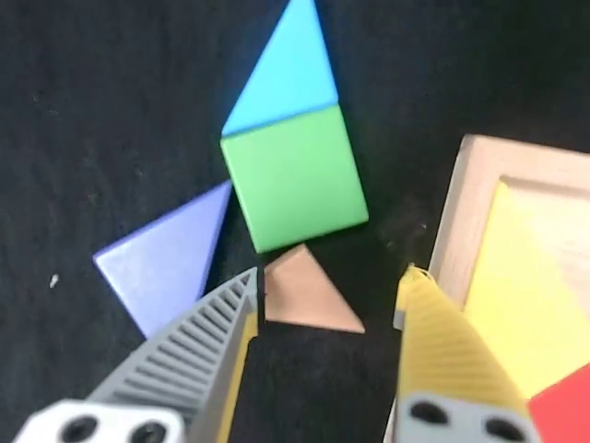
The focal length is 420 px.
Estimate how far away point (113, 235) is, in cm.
12.7
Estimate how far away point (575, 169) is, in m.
0.120
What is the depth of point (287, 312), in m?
0.125
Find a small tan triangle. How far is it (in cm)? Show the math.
Position in the image: (305, 298)
Endpoints: (283, 322), (334, 285)
Apparent span = √((334 - 283)² + (322 - 285)²) = 63 px
Actual span ≈ 1.9 cm
Distance = focal length · actual span / apparent span = 420 · 1.9 / 63 = 12.7 cm
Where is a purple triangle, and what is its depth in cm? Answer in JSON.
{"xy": [167, 260], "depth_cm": 12.1}
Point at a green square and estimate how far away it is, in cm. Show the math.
Position in the image: (296, 178)
Endpoints: (237, 196), (354, 162)
Apparent span = √((354 - 237)² + (196 - 162)²) = 122 px
Actual span ≈ 3.4 cm
Distance = focal length · actual span / apparent span = 420 · 3.4 / 122 = 11.7 cm
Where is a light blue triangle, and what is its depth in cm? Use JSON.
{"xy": [286, 69], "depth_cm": 11.0}
